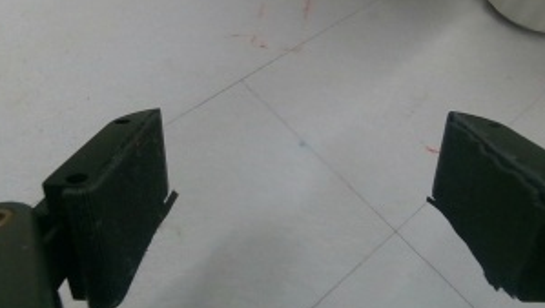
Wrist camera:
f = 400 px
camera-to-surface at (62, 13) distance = 0.20 m
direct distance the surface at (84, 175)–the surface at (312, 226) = 0.09 m
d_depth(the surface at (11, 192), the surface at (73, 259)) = 0.07 m
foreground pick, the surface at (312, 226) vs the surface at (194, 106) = the surface at (312, 226)
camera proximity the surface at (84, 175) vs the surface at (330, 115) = the surface at (84, 175)
